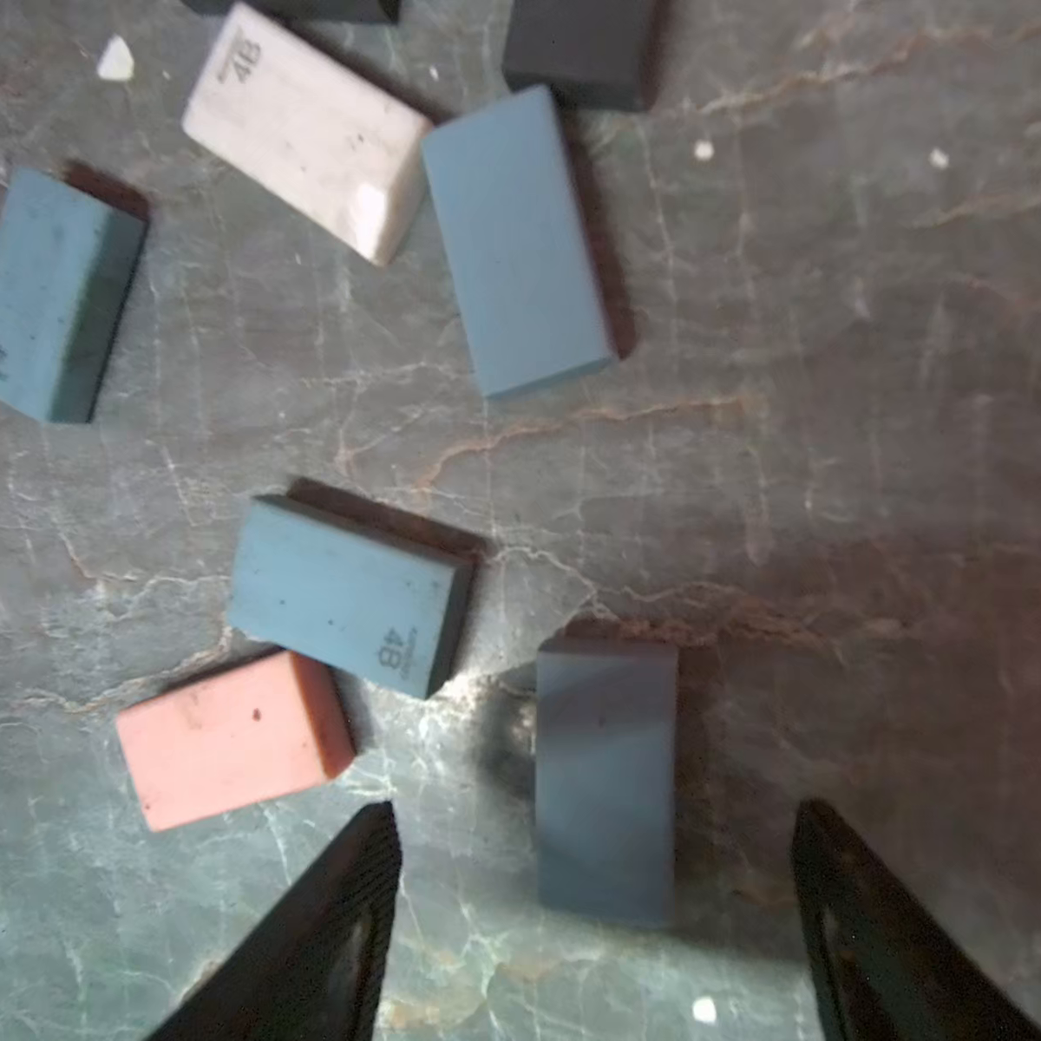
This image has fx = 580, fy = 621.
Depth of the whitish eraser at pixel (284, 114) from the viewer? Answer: 0.107 m or so.
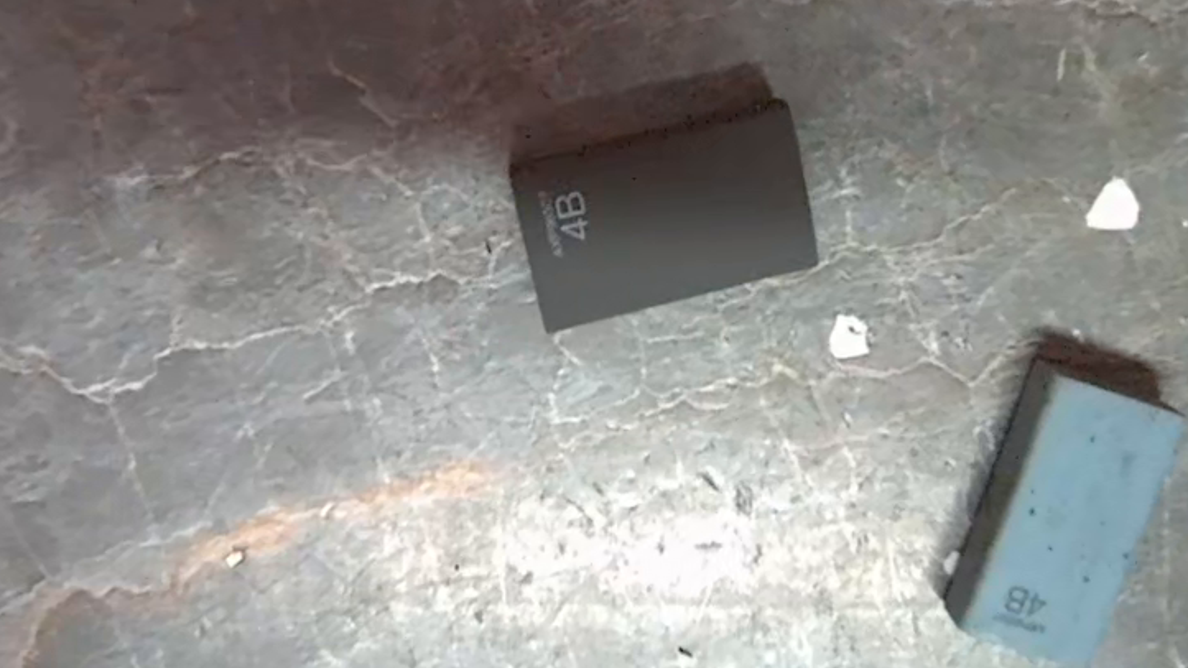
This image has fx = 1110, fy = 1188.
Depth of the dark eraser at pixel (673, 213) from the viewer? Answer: 0.169 m or so.
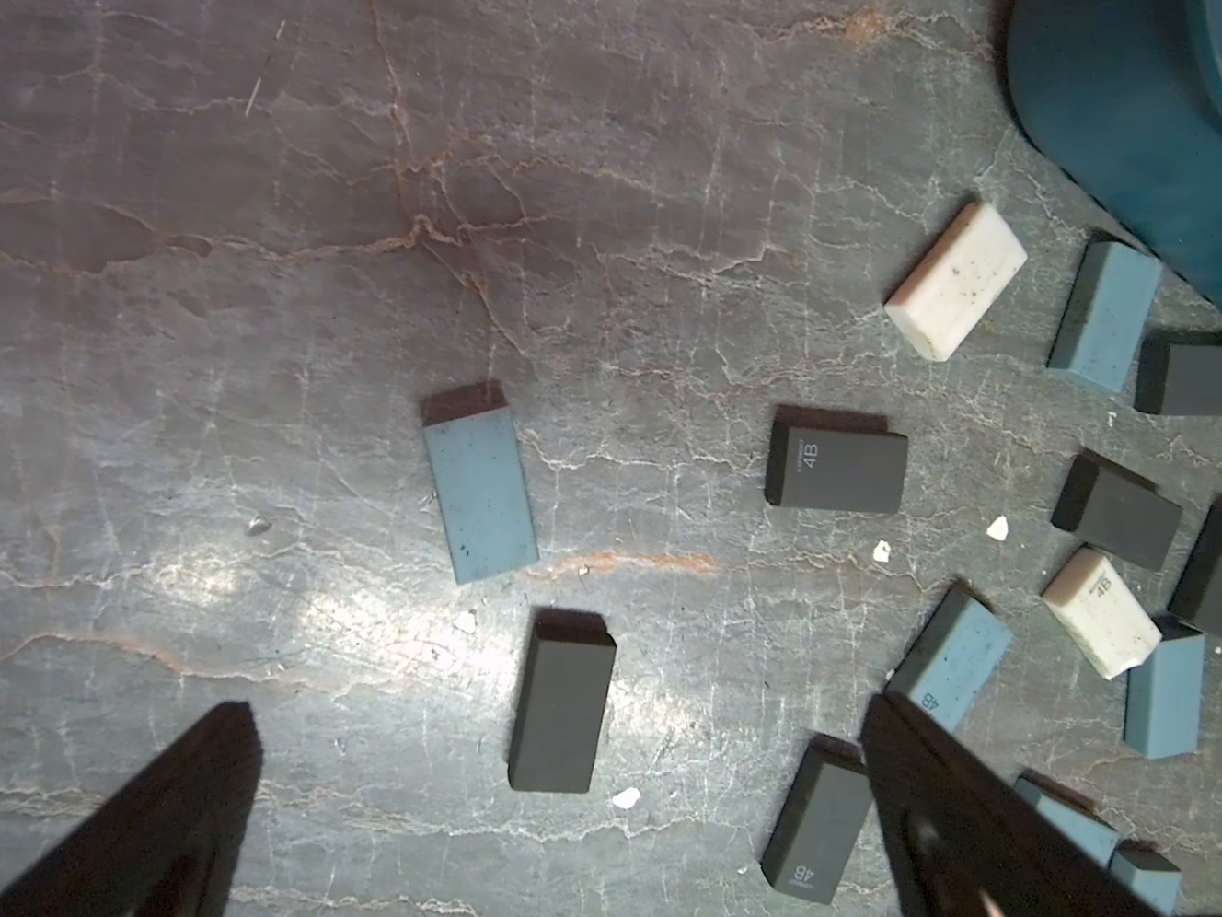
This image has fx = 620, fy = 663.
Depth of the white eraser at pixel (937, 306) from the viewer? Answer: 0.199 m or so.
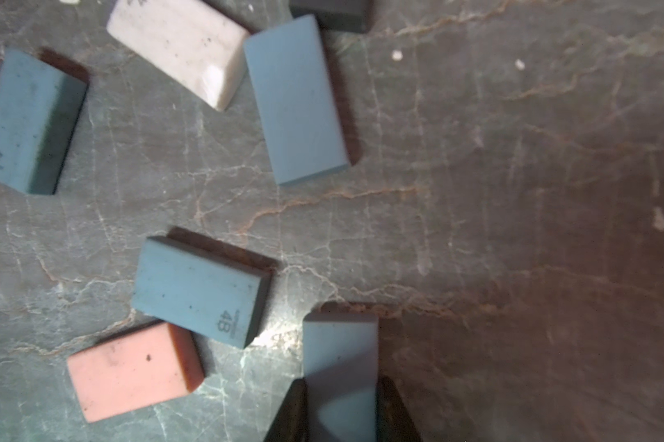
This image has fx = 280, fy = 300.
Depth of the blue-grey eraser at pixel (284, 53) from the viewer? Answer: 0.087 m or so.
